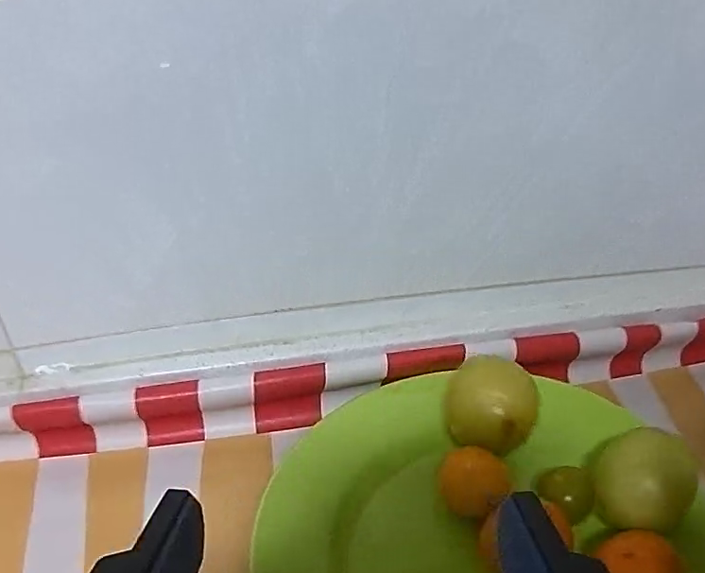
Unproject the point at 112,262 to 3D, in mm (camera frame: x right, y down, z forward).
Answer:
(-118, -14, 270)

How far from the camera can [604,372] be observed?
338 millimetres

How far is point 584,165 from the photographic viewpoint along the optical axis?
29.1 cm

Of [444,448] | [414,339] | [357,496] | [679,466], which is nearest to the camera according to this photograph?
[679,466]

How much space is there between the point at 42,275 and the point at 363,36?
0.193m

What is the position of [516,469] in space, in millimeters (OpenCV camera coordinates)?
(84, 91, 275)

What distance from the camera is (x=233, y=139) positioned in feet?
0.828

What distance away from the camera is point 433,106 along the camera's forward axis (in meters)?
0.261

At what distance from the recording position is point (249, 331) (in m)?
0.305

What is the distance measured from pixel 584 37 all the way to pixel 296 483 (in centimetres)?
25.8

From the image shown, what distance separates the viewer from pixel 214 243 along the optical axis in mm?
277

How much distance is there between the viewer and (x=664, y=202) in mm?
312

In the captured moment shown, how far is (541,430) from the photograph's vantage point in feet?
0.953

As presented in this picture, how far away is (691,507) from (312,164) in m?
0.246

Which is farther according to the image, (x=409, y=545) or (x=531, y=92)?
(x=531, y=92)

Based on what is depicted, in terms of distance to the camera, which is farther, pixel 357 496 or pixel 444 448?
pixel 444 448

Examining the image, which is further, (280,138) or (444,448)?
(444,448)

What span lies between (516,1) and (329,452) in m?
0.234

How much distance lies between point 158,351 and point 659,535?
0.265 meters

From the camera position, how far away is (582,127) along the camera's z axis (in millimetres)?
278

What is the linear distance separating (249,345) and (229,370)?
0.061ft

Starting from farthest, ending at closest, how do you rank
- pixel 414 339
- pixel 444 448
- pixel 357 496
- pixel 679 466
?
pixel 414 339, pixel 444 448, pixel 357 496, pixel 679 466

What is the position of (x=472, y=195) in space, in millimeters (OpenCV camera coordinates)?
(60, -47, 289)
